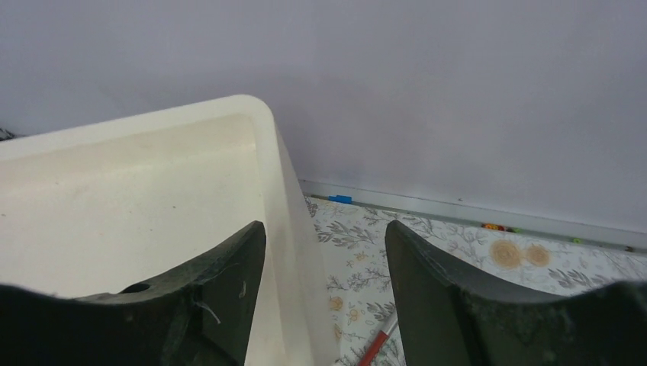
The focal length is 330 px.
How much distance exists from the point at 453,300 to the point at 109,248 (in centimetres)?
24.2

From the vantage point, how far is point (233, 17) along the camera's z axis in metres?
0.264

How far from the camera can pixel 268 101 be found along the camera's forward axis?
355 millimetres

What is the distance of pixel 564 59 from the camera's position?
0.771ft

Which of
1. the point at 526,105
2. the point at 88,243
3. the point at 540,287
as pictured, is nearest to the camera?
the point at 88,243

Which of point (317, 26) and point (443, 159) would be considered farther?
point (443, 159)

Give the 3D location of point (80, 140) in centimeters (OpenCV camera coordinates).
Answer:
(-17.7, -3.3, 23.5)

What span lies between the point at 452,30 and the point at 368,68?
74 mm

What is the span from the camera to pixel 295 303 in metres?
0.185

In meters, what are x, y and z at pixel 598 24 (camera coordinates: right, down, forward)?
(0.174, -0.103, 0.208)

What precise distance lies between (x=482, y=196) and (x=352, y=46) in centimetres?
29.4

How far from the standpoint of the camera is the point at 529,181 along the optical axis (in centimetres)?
38.8

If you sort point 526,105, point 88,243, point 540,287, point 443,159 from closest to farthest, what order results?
point 88,243
point 526,105
point 443,159
point 540,287

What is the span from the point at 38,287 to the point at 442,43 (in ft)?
1.094

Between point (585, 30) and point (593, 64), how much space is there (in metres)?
0.033

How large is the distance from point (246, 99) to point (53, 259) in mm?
176

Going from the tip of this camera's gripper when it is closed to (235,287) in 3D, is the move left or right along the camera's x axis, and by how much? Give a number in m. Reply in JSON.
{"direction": "left", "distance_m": 0.027}

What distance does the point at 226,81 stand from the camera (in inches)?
13.35

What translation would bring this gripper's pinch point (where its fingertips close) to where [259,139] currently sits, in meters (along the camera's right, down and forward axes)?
(-0.045, -0.051, 0.075)

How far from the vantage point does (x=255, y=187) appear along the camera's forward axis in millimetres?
241

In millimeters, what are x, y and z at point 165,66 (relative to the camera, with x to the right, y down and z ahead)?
(-167, -124, 338)

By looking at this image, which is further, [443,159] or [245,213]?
[443,159]

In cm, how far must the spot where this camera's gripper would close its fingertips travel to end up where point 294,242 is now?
5.6

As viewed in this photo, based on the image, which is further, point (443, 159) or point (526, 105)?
point (443, 159)

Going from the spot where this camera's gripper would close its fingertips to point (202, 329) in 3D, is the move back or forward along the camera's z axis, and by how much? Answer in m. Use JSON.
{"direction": "back", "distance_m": 0.074}

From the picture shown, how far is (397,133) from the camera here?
0.358 metres

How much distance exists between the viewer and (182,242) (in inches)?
9.02
